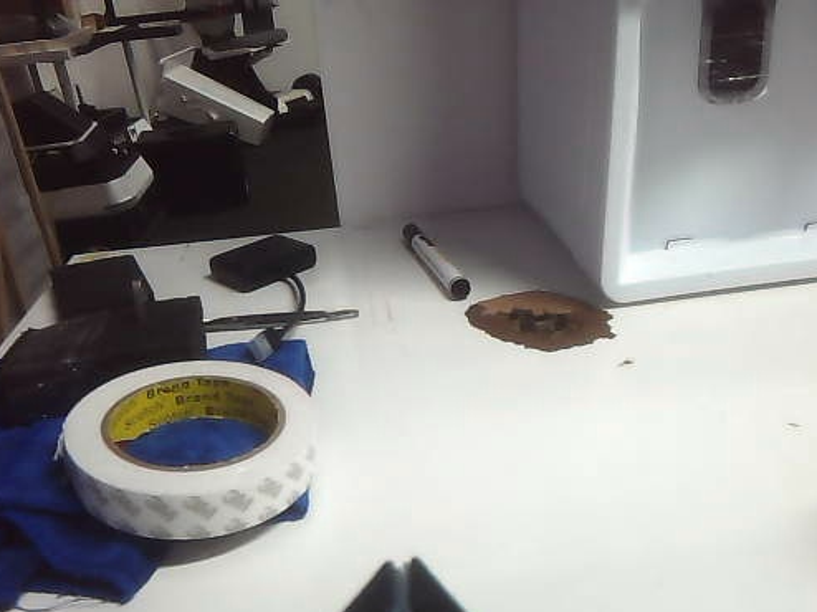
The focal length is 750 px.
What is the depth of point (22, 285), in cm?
208.2
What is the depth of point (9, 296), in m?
2.015
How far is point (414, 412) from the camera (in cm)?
42.2
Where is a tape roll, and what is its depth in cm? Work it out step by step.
Location: (174, 503)
Edges: (65, 458), (311, 443)
Size in the image = √((311 - 65)² + (458 - 443)²) = 246 px
Real size ≈ 10.4 cm
Distance = focal length · real size / size in the image = 750 · 10.4 / 246 = 31.7 cm
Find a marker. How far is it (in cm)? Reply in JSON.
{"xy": [453, 282], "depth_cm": 54.4}
